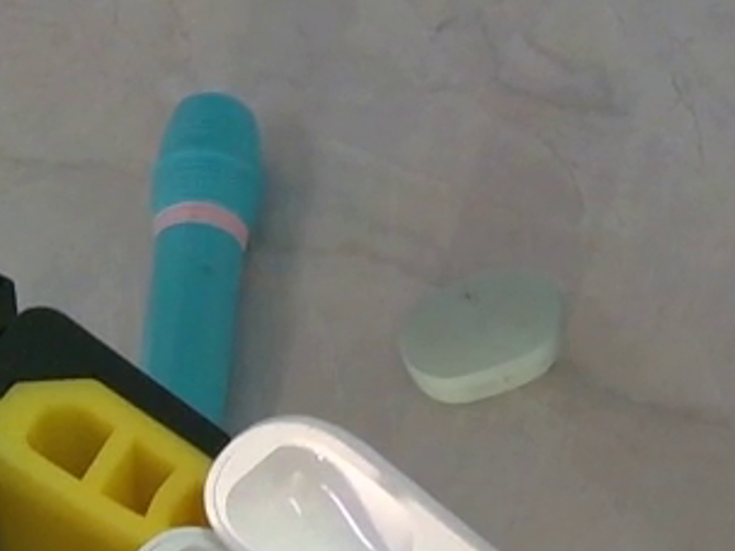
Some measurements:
If this photo were mirrored left to right, would the pale mint case near (x=483, y=336) end up on the right half?
No
Compared with panning left, does panning the camera right carry less or more chance of the teal cylinder near (x=200, y=236) blocking the middle of the view?
Less
